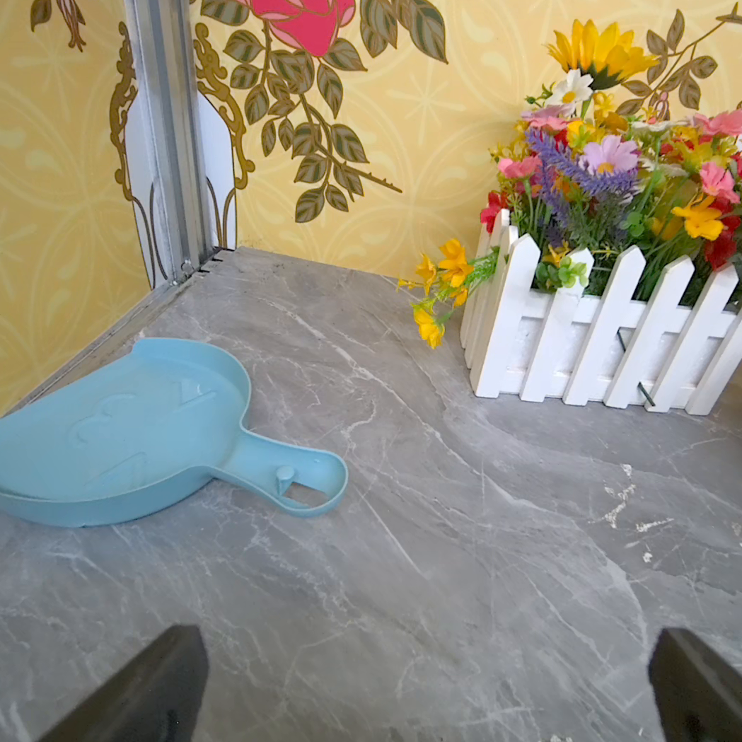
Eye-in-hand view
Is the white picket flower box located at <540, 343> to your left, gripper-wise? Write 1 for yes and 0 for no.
0
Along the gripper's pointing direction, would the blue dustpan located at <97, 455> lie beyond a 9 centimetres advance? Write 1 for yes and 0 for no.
1
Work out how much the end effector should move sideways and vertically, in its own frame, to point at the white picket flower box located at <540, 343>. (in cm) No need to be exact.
right: 9 centimetres, then down: 4 centimetres
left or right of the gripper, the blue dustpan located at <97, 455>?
left
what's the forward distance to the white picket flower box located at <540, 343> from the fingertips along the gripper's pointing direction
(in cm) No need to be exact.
around 25 centimetres
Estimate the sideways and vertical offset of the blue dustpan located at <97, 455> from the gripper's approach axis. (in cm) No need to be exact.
left: 18 centimetres, then down: 6 centimetres
